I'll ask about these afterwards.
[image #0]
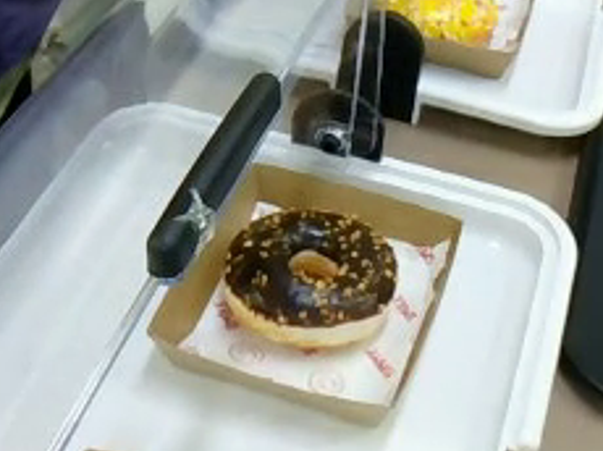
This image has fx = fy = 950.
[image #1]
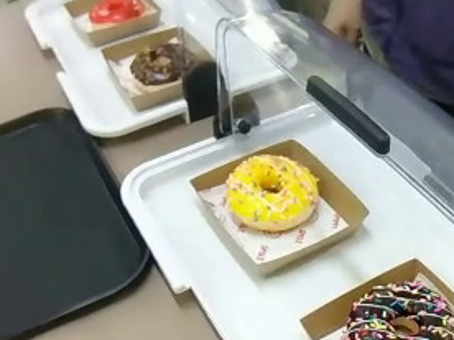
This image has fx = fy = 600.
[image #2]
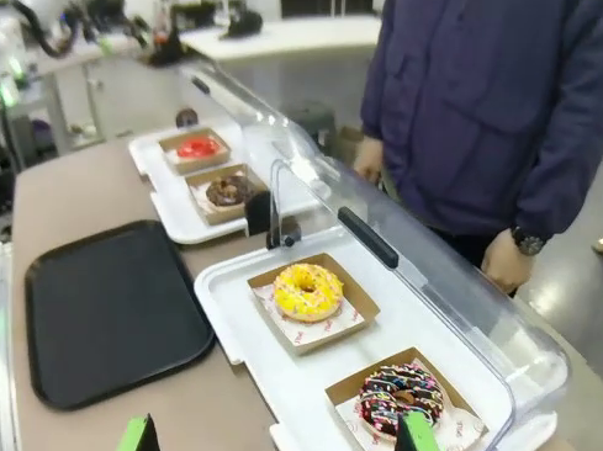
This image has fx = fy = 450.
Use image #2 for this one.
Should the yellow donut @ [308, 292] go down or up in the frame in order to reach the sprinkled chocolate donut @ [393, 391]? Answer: Down.
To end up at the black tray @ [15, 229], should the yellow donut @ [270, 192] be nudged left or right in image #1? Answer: Left.
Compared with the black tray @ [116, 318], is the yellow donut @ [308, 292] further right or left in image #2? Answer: Right.
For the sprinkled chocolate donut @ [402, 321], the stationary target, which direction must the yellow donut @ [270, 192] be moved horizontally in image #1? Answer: Right.
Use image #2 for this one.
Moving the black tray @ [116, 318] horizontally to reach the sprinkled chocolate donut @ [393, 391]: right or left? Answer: Right.
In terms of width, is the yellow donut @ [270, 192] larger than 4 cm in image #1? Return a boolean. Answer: True
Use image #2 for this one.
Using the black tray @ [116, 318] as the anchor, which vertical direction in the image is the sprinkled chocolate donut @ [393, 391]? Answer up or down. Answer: Down.
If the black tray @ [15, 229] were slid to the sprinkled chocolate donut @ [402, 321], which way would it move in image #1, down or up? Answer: Down.
